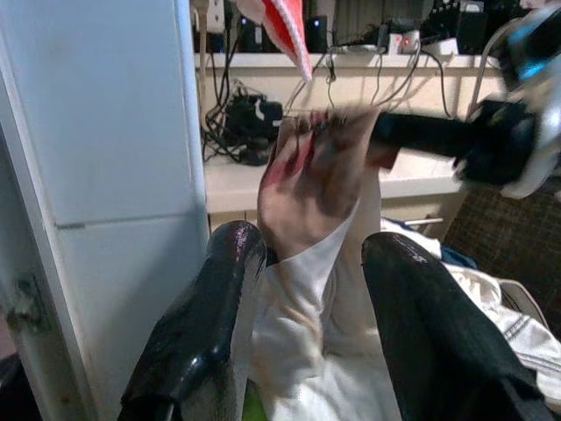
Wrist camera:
Question: How far does the garment at (307, 184) lie from the point of view of this shot? (in cm)
Answer: 28.2 centimetres

Question: Report the depth value at the spot at (484, 141). (in cm)
Answer: 22.5 centimetres

Question: Range to the spot at (337, 167)? (in cm)
Answer: 26.8 centimetres

Question: the depth at the spot at (70, 353)? (in cm)
Answer: 34.9 centimetres

Question: What's the depth to the spot at (322, 256)? (in cm)
Answer: 27.6 centimetres

Question: Using depth, how far is the garment at (307, 184) from the spot at (322, 256)? (in cm)
Answer: 5.7 centimetres

Question: Estimate the distance from the camera to the spot at (532, 180). (in cm)
Answer: 21.6 centimetres

Question: Work out how far the spot at (273, 195) is from the camera's viewpoint. (in cm)
Answer: 28.8 centimetres

